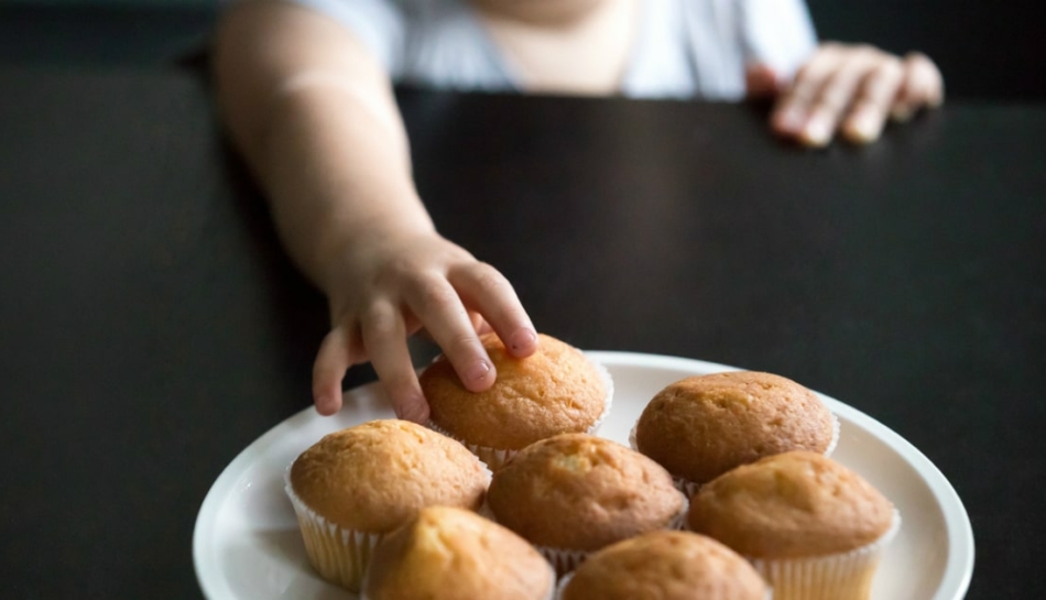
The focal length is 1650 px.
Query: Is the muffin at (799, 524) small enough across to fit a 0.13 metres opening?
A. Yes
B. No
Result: A. Yes
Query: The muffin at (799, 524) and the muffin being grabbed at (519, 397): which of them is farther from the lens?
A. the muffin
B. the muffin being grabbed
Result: B. the muffin being grabbed
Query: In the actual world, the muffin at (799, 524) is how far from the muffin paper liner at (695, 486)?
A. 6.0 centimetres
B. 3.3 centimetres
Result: A. 6.0 centimetres
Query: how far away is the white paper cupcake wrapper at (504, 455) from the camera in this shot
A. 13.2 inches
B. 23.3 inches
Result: B. 23.3 inches
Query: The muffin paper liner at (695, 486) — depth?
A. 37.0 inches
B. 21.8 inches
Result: B. 21.8 inches
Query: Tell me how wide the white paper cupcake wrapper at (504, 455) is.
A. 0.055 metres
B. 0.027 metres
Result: A. 0.055 metres
